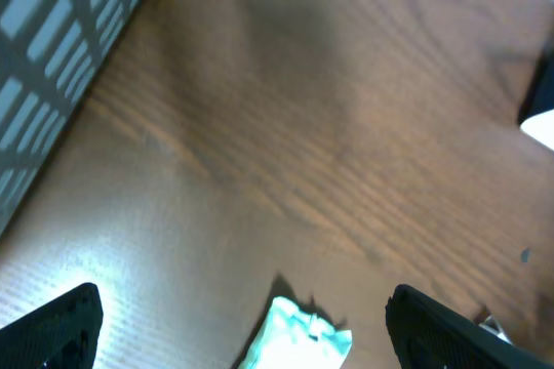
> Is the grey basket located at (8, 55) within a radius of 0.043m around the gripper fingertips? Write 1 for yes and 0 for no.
0
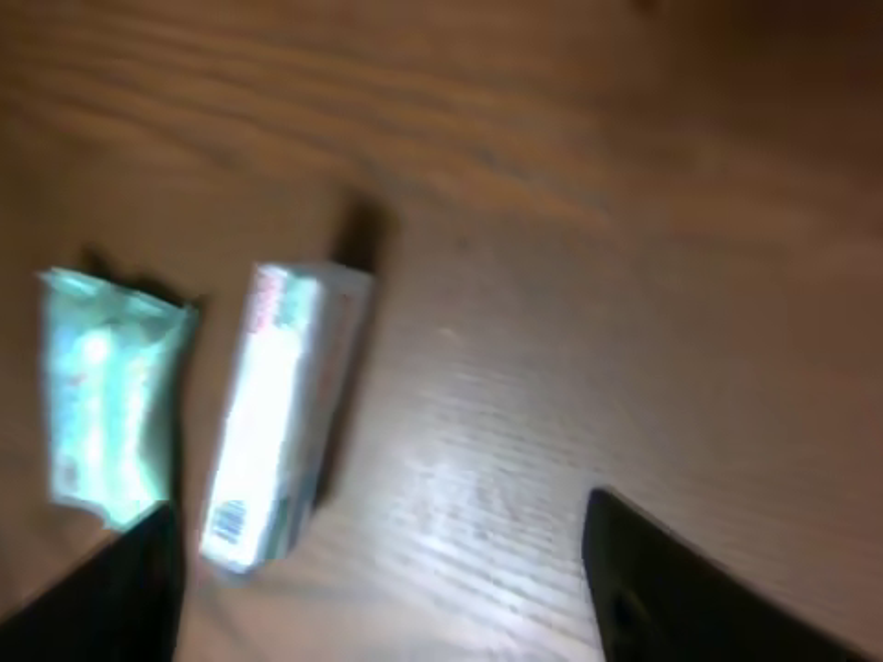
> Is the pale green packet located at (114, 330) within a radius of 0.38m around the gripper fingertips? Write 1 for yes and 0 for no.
1
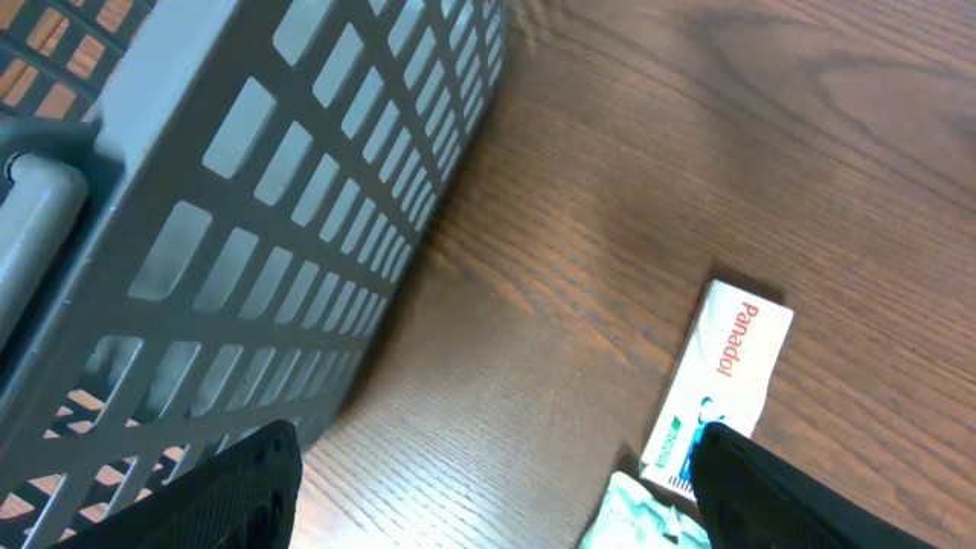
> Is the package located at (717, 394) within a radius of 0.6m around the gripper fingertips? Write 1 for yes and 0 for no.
1
